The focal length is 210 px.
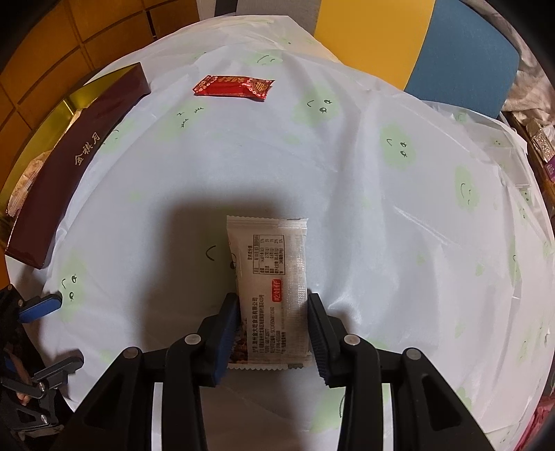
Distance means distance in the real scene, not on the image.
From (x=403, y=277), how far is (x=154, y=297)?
16.5cm

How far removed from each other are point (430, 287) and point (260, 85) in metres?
0.232

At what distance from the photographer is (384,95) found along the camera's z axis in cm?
19.4

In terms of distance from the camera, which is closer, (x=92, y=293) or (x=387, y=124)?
(x=92, y=293)

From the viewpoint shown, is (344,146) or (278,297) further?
(344,146)

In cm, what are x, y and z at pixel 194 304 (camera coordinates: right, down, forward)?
(-4.6, 3.7, 11.7)

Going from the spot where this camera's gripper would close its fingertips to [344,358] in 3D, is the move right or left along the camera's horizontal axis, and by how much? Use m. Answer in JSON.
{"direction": "right", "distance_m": 0.026}

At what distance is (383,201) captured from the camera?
144mm

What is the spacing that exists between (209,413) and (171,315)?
0.217 feet

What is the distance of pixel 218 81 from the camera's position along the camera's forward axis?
0.168m

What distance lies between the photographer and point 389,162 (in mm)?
157

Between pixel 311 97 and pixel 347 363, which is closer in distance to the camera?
pixel 347 363

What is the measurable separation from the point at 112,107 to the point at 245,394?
296 mm

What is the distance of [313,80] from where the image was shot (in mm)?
191

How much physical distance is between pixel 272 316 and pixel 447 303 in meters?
0.135

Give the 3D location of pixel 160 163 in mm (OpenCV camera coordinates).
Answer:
(-93, -65, 151)

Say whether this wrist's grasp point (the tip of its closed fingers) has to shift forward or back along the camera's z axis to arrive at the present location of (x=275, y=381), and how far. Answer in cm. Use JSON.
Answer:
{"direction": "back", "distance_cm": 2.7}

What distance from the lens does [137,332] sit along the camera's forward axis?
0.108 metres

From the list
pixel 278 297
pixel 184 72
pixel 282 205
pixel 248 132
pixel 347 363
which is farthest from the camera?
pixel 184 72

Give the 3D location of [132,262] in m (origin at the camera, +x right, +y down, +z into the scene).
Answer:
(-0.096, 0.014, 0.124)

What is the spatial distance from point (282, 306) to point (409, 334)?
3.58 inches

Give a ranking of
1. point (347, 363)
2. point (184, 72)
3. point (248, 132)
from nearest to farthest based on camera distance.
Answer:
point (347, 363) → point (248, 132) → point (184, 72)

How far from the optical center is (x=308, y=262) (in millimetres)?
127

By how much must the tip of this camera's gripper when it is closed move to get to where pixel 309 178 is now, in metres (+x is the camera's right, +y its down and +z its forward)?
(0.026, -0.083, 0.018)

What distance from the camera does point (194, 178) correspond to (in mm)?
146

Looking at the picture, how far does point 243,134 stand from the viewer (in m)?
0.161

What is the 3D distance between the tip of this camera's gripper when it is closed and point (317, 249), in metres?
0.042
